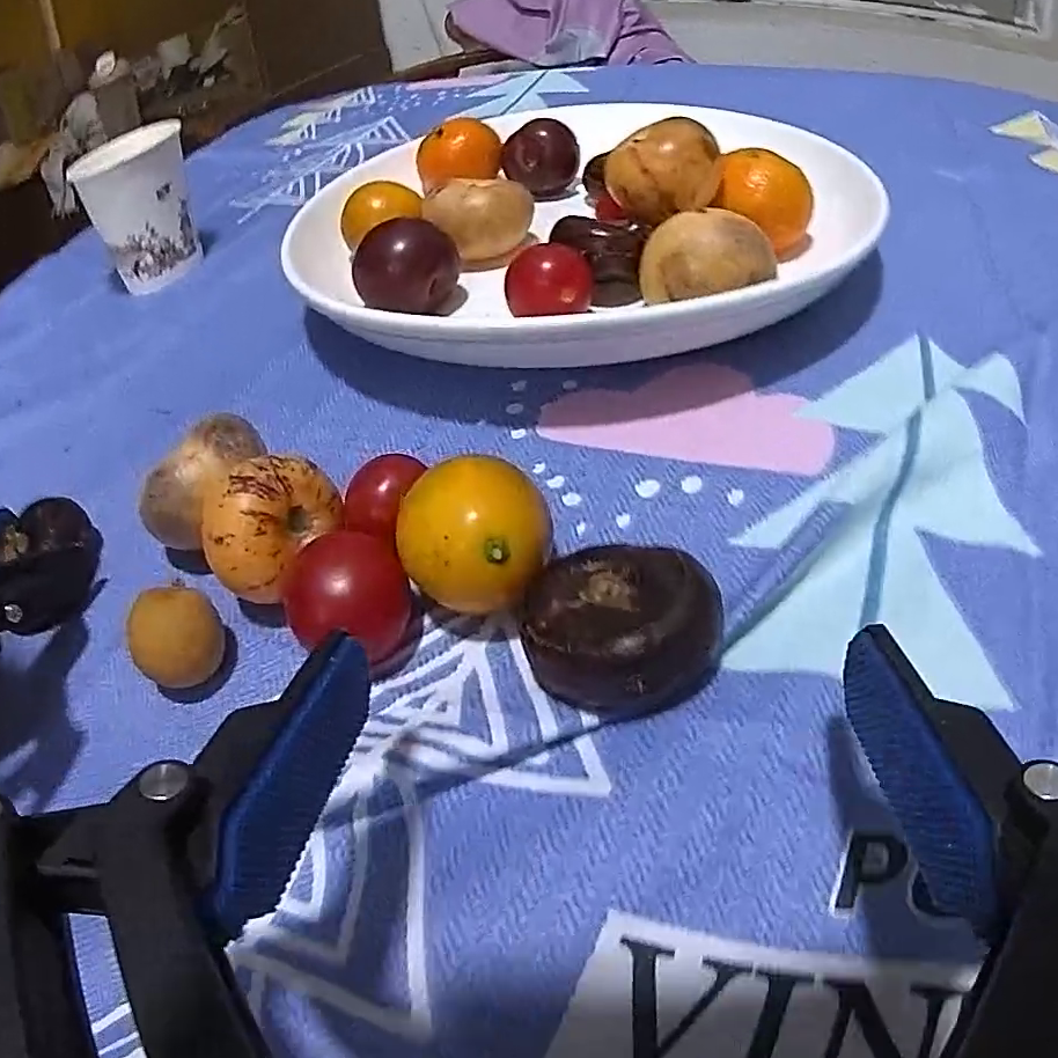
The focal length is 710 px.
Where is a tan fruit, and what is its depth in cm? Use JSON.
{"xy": [196, 475], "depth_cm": 17.4}
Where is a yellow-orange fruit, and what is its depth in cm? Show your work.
Position in the image: (474, 535)
Edges: (419, 589), (528, 479)
Apparent size = √((528 − 419)² + (589 − 479)²) = 155 px
Physical size ≈ 3.5 cm
Distance = focal length × physical size ÷ apparent size = 710 × 3.5 ÷ 155 = 16.0 cm
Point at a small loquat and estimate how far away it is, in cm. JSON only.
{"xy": [175, 637], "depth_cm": 14.6}
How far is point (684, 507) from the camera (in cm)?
19.5
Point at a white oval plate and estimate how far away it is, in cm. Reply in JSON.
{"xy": [792, 289], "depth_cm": 20.9}
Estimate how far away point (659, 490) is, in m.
0.201
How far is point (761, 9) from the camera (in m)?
1.167
